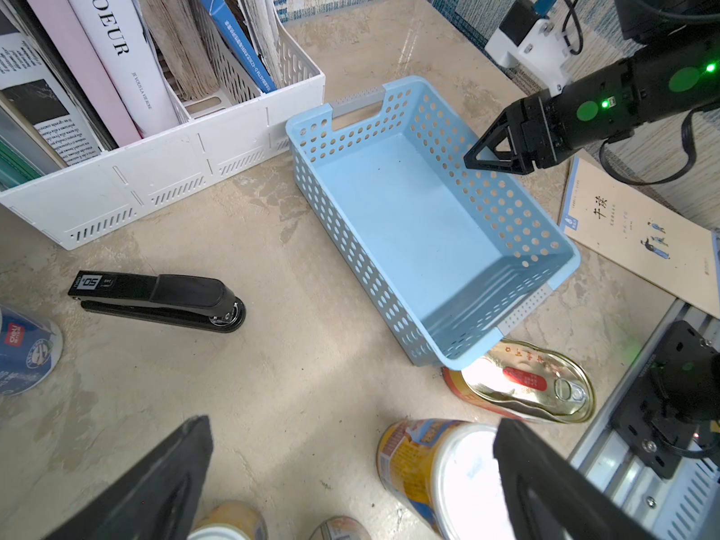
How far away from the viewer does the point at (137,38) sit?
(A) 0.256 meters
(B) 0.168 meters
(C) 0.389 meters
A
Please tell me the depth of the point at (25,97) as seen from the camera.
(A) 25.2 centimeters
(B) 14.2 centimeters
A
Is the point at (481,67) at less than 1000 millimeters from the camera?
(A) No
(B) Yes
B
